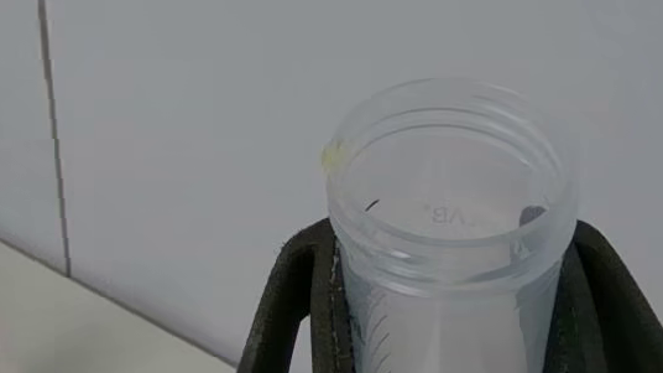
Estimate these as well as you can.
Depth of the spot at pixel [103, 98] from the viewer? Approximately 47.8 cm
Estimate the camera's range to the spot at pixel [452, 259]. Approximately 13.7 cm
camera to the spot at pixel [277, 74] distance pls Approximately 40.9 cm
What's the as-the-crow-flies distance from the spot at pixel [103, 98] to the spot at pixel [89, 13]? Approximately 5.0 cm
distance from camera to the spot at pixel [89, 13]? Approximately 45.1 cm
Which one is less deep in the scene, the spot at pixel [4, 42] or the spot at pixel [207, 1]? The spot at pixel [207, 1]
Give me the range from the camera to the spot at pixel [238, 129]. Approximately 43.9 cm
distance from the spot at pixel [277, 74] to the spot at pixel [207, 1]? Approximately 4.9 cm
